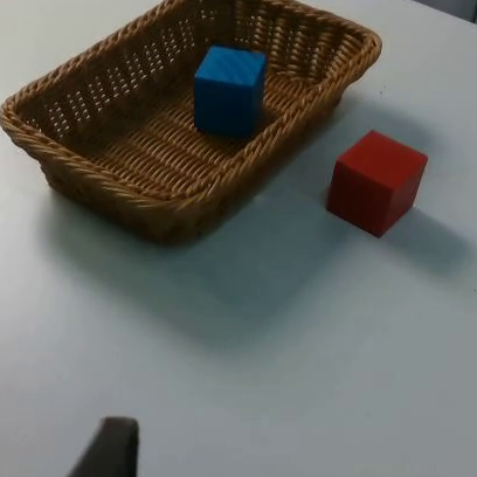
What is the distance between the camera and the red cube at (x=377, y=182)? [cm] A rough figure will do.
Looks like 51 cm.
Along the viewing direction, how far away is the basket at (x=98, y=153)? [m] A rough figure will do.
The camera is 0.60 m from the basket at (x=98, y=153).
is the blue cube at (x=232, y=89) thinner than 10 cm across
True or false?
True.
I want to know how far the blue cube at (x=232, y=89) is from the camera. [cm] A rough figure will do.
About 58 cm from the camera.
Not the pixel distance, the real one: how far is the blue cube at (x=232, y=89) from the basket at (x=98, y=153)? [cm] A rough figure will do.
roughly 12 cm
